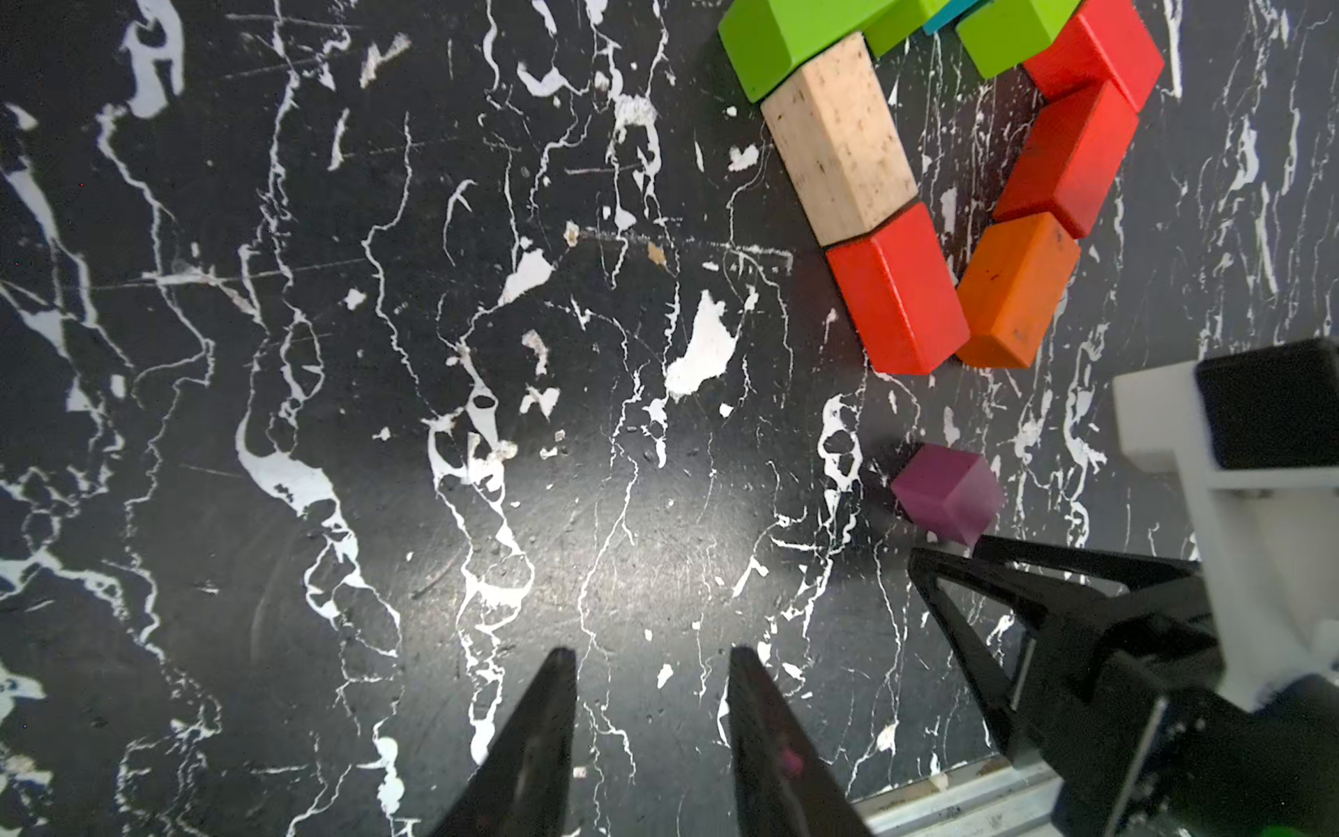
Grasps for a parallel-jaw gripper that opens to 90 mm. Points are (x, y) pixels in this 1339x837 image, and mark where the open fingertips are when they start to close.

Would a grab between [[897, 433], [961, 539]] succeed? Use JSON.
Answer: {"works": true}

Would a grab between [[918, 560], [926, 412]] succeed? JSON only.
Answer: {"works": false, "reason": "blocked"}

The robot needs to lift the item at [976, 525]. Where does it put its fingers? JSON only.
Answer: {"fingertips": [[926, 412], [953, 546]]}

